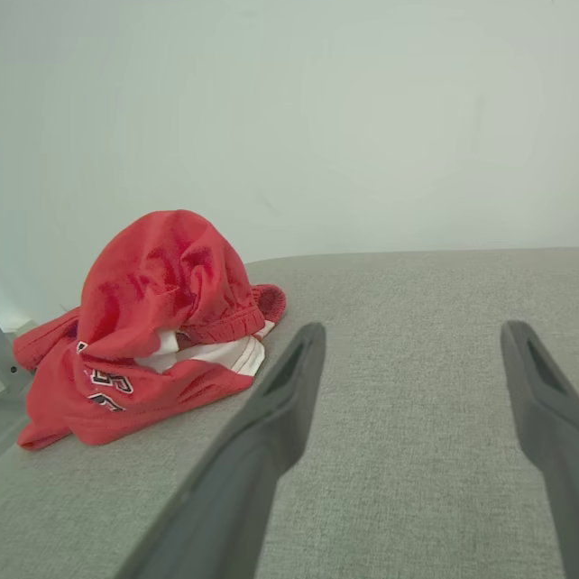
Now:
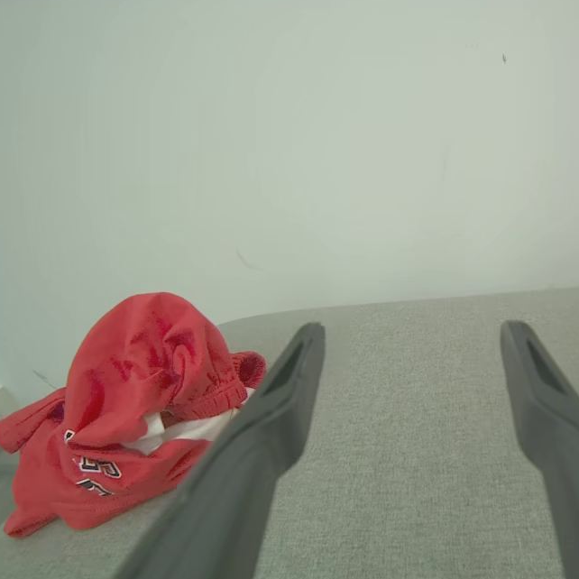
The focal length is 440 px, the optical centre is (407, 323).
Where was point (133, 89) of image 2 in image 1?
[162, 16]
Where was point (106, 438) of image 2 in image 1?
[119, 351]
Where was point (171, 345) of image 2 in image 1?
[189, 265]
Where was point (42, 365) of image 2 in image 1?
[67, 299]
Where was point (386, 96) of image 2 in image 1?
[425, 31]
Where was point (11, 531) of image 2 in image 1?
[23, 443]
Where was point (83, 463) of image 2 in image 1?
[95, 375]
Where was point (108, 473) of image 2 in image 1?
[120, 387]
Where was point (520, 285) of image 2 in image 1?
[553, 244]
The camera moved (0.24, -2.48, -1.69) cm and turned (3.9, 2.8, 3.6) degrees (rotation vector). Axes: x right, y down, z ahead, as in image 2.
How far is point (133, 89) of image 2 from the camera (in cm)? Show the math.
In image 1: (162, 16)
Lens distortion: too large to triangulate
Estimated depth ≈ 58.7 cm
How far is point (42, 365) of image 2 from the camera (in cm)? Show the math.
In image 1: (67, 299)
Lens distortion: too large to triangulate
Estimated depth ≈ 80.6 cm
